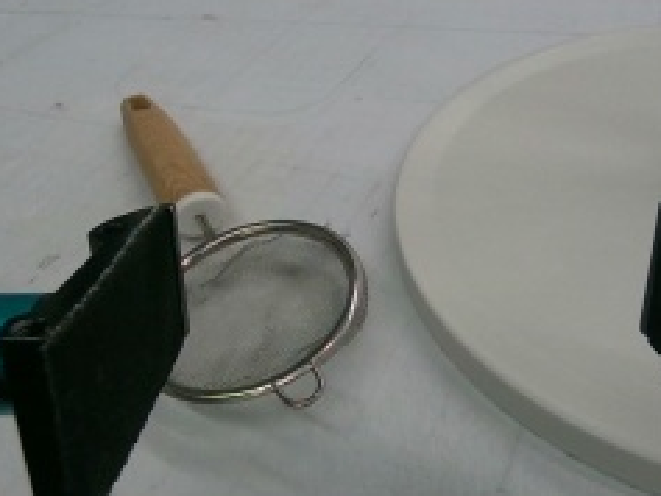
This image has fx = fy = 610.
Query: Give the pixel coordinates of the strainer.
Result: <266, 310>
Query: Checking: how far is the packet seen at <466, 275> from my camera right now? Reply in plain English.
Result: I can't answer that: there isn't a packet in the photo.
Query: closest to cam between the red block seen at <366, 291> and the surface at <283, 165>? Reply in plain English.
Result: I can't tell, because I don't see any red block.
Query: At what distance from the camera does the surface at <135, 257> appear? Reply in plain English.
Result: In camera coordinates, the surface at <135, 257> has a depth of 83 millimetres.
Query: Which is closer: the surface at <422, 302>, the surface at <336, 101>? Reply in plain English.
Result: Of the surface at <422, 302> and the surface at <336, 101>, the one in front from the camera's view is the surface at <422, 302>.
